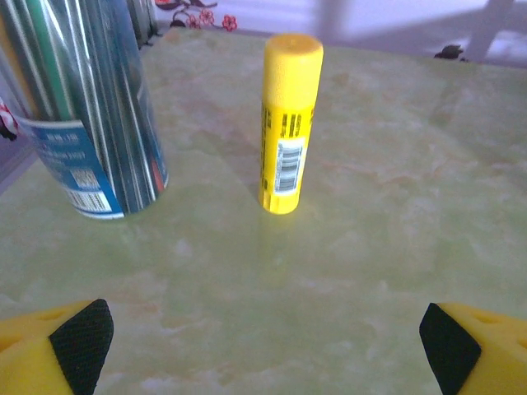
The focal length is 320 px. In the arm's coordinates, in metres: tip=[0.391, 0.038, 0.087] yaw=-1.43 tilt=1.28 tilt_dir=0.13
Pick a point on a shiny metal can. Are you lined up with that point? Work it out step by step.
Shiny metal can: pixel (90, 107)
Where the gripper would land if lowered vertically: (260, 372)
Error right in the image: about -0.084 m
Error up in the image: about 0.088 m
Image right, in the arm's axes = (cos(yaw), sin(yaw)) = (cos(-1.43), sin(-1.43)) = (0.140, -0.990)
Image up, in the arm's axes = (-sin(yaw), cos(yaw)) = (0.990, 0.140)
Move = error right * image right + error up * image up = -0.084 * (0.140, -0.990) + 0.088 * (0.990, 0.140) = (0.075, 0.095) m
Target = tip + move = (0.391, 0.038) + (0.075, 0.095) = (0.466, 0.133) m
Distance to move = sqrt(0.075^2 + 0.095^2) = 0.121 m
Lined up (within 0.02 m)? 0.121 >= 0.02, so no
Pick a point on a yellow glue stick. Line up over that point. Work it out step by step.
Yellow glue stick: pixel (290, 123)
Where the gripper would land if lowered vertically: (260, 372)
Error right in the image: about 0.010 m
Error up in the image: about 0.090 m
Image right, in the arm's axes = (cos(yaw), sin(yaw)) = (cos(-1.43), sin(-1.43)) = (0.140, -0.990)
Image up, in the arm's axes = (-sin(yaw), cos(yaw)) = (0.990, 0.140)
Move = error right * image right + error up * image up = 0.010 * (0.140, -0.990) + 0.090 * (0.990, 0.140) = (0.090, 0.003) m
Target = tip + move = (0.391, 0.038) + (0.090, 0.003) = (0.481, 0.041) m
Distance to move = sqrt(0.090^2 + 0.003^2) = 0.090 m
Lined up before the move (within 0.02 m)? 0.090 >= 0.02, so no
